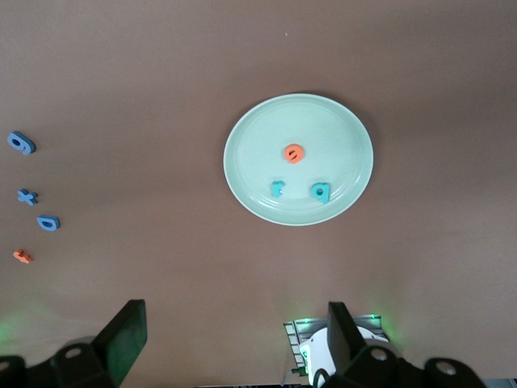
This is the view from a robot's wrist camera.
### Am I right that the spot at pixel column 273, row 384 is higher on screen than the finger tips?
No.

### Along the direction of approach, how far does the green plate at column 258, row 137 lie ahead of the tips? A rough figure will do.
Something like 27 cm.

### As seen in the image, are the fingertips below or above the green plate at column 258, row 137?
In the image, the fingertips are below the green plate at column 258, row 137.

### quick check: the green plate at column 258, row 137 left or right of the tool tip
Right, no doubt.

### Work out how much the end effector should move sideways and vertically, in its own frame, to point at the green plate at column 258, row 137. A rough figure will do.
Go 1 cm right and 11 cm up.

